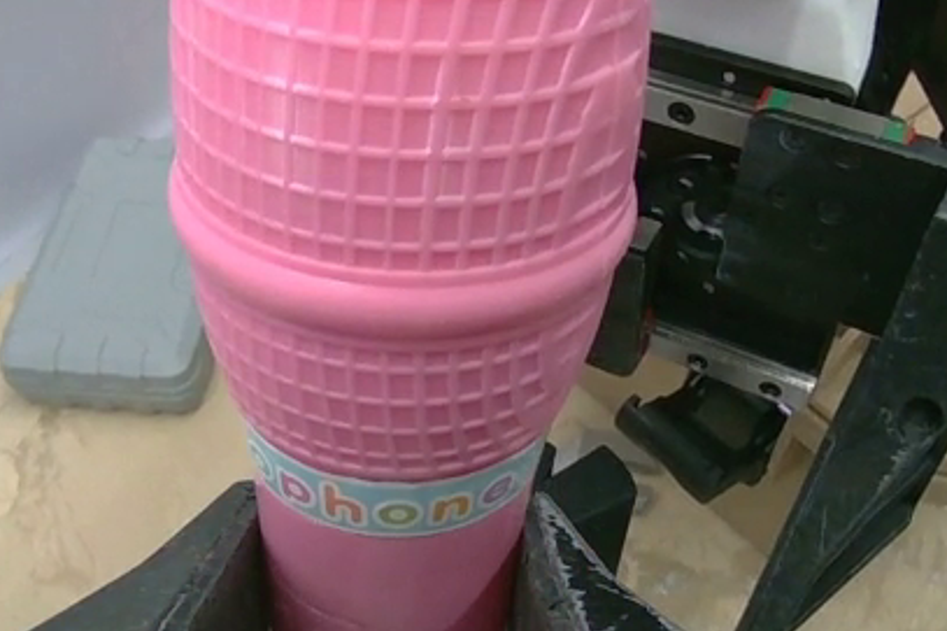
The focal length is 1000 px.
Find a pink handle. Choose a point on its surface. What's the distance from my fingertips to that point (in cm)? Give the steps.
Where the fingertips would meet: pixel (394, 515), depth: about 14.8 cm
Pink handle: pixel (413, 180), depth: about 8.3 cm
Ahead = object depth - fingertip depth = 8.3 - 14.8 = -6.5 cm
Right of the fingertips: about 0.5 cm
Down from the fingertips: about -3.8 cm
Straight-line distance = sqrt(ahead^2 + right^2 + down^2) = sqrt((-6.5)^2 + 0.5^2 + (-3.8)^2) = 7.5 cm
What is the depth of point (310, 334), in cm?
9.3
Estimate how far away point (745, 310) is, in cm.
25.4
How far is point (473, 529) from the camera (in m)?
0.116
